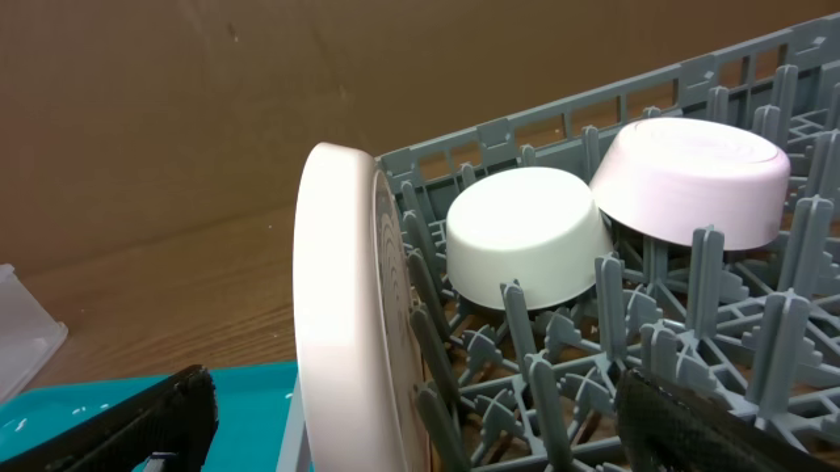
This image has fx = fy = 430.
**Question:** In the left-right direction, how far is the grey dish rack near [706, 332] from the fingers in cm? A rough figure will do. Don't use digits.
**Answer:** seventeen centimetres right

**Question:** Align with the small white bowl near [526, 231]: left or right?
**Answer:** right

**Question:** Determine the axial distance between the fingertips and the small white bowl near [526, 231]. I need it in cm. A rough figure will do. Don't use digits.
**Answer:** seventeen centimetres

